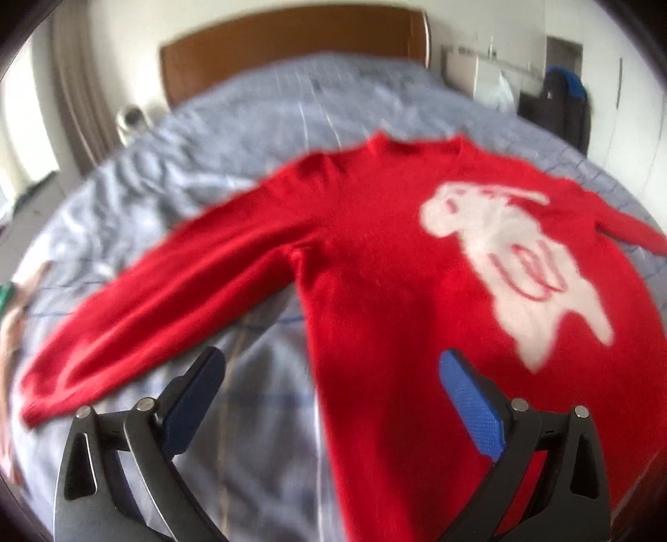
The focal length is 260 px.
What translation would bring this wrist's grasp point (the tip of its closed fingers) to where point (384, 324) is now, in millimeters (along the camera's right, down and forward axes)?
(28, -9, 1)

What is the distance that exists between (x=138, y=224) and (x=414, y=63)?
1659mm

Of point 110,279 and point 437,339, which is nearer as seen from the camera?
point 437,339

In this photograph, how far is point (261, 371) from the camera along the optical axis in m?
0.123

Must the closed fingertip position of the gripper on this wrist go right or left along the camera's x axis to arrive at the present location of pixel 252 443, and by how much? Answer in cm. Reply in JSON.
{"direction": "left", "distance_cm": 3.7}

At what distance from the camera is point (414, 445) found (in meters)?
0.091

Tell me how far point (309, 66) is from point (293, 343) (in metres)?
1.350

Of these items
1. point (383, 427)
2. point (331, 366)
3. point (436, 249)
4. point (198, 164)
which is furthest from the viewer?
point (198, 164)

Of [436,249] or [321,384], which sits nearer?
[321,384]

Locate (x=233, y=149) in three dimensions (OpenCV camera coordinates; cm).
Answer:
(-16.2, -21.0, 36.8)

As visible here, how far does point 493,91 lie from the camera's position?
3.461 ft

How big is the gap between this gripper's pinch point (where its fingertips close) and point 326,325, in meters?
0.010

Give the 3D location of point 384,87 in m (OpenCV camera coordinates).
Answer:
(0.182, -0.649, 0.705)

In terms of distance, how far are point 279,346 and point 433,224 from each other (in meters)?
0.138

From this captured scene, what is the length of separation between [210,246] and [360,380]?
0.461ft

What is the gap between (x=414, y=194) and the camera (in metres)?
0.215

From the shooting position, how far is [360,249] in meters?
0.165

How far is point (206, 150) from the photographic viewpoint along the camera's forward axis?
1.296 ft

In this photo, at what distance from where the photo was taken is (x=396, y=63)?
41.75 inches

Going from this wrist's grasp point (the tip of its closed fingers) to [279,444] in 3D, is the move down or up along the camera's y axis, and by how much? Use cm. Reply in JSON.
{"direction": "down", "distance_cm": 4.3}

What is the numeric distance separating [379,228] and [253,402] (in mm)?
140

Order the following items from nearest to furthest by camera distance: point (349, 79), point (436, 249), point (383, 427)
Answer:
point (383, 427) < point (436, 249) < point (349, 79)

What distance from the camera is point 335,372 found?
0.117 m

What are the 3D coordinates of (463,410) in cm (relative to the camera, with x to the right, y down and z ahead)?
(4.7, 4.8, 7.4)

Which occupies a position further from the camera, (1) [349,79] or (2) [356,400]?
(1) [349,79]

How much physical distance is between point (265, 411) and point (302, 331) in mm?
48

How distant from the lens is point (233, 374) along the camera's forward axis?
0.121 meters
